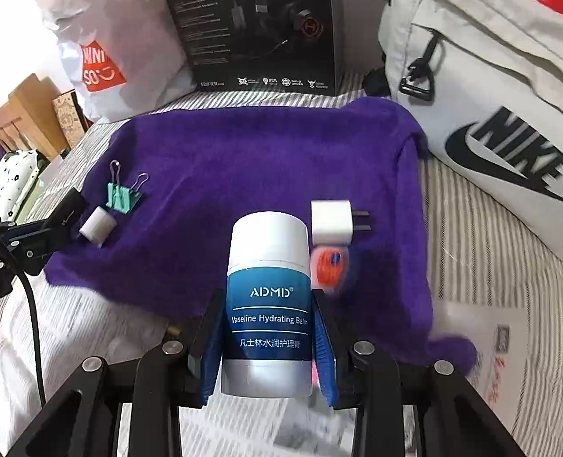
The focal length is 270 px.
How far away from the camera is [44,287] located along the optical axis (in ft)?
0.72

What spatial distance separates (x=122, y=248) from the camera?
227 millimetres

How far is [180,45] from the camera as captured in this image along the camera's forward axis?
306 millimetres

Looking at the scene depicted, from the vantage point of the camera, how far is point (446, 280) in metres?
0.18

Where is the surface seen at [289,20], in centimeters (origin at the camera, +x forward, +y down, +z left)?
(24.2, -23.5, -1.2)

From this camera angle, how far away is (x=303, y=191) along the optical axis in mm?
235

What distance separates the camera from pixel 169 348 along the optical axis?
0.07 metres

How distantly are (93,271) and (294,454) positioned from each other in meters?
0.22

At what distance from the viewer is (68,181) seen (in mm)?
318

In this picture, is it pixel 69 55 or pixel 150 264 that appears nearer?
pixel 150 264

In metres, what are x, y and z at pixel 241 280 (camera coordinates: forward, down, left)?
(0.100, 0.020, 0.015)

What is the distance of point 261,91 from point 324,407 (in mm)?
371

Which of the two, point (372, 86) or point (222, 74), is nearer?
point (372, 86)

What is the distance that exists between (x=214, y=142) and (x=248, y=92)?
0.406 feet

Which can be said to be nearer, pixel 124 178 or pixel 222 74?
pixel 124 178

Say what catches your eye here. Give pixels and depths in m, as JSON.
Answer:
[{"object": "white roll", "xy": [98, 226], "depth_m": 0.219}, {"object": "blue-and-white Vaseline balm tube", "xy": [268, 307], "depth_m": 0.093}, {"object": "white charger plug", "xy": [331, 222], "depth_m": 0.185}, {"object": "purple towel", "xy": [254, 166], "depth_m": 0.259}, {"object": "green binder clip", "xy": [123, 197], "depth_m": 0.245}]

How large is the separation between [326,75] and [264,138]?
0.12 metres

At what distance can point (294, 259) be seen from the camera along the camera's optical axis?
0.344 feet
